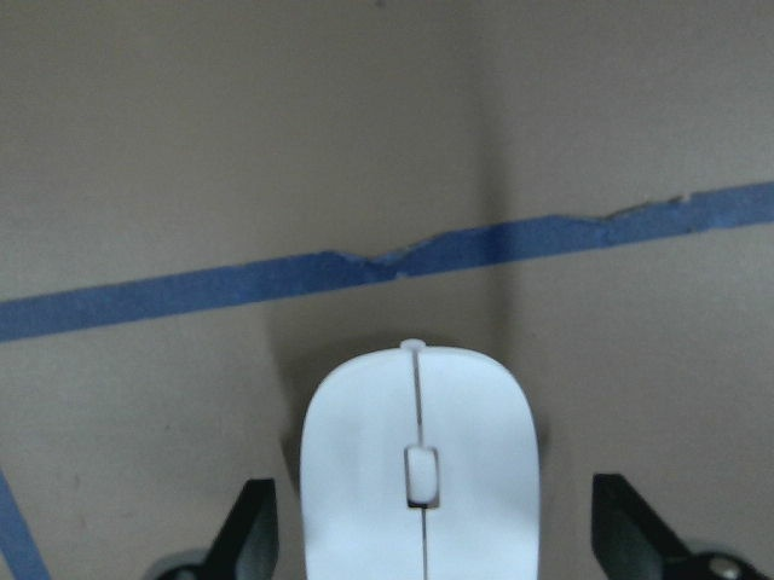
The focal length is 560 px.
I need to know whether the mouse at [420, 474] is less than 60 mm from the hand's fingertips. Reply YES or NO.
YES.
